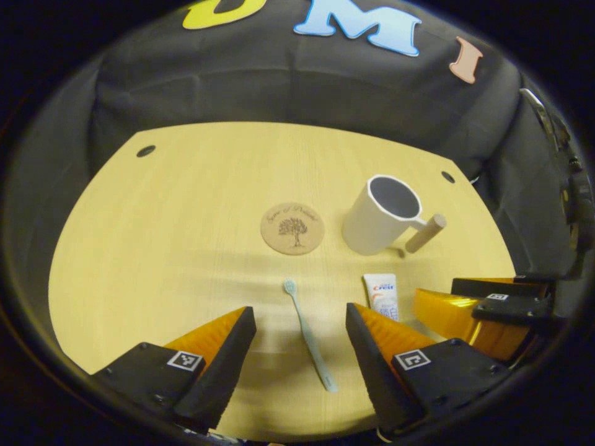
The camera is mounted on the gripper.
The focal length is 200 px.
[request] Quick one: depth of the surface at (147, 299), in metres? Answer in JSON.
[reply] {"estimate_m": 0.192}
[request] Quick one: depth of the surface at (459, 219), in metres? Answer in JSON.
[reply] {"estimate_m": 0.374}
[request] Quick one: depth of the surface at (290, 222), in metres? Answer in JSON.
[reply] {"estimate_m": 0.306}
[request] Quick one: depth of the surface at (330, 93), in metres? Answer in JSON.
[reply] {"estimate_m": 0.459}
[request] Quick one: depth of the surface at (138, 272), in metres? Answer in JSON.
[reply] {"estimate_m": 0.211}
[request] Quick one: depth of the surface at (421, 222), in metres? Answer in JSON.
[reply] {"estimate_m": 0.215}
